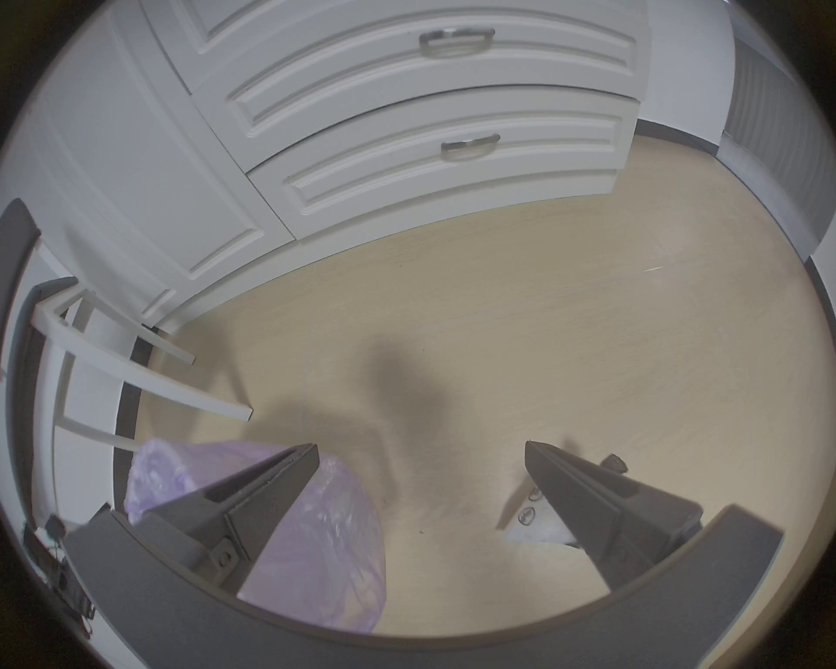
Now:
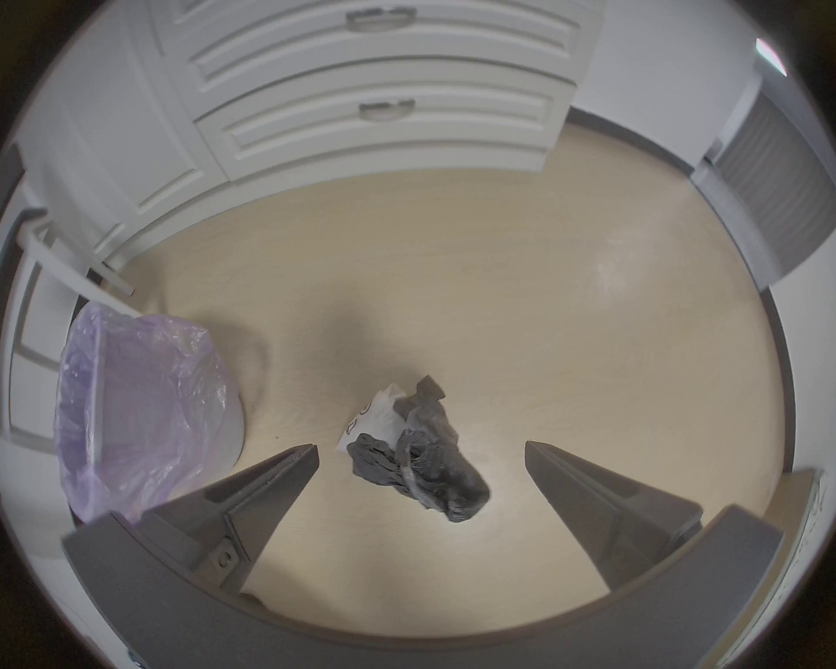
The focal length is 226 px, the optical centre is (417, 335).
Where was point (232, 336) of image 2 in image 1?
[340, 419]
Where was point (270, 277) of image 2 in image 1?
[373, 347]
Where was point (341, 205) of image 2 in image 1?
[432, 257]
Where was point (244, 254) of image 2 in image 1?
[330, 320]
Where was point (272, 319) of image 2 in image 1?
[390, 398]
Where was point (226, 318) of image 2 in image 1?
[326, 398]
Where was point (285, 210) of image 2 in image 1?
[367, 266]
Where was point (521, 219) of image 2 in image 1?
[619, 252]
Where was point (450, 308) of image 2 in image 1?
[588, 366]
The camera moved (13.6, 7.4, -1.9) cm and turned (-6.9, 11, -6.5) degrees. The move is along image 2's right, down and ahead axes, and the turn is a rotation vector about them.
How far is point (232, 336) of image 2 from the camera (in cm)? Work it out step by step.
Match in image 1: (340, 419)
Lens distortion: too large to triangulate
Estimated depth ≈ 33.7 cm
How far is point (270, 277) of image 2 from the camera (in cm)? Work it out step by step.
Match in image 1: (373, 347)
Lens distortion: too large to triangulate
Estimated depth ≈ 37.6 cm
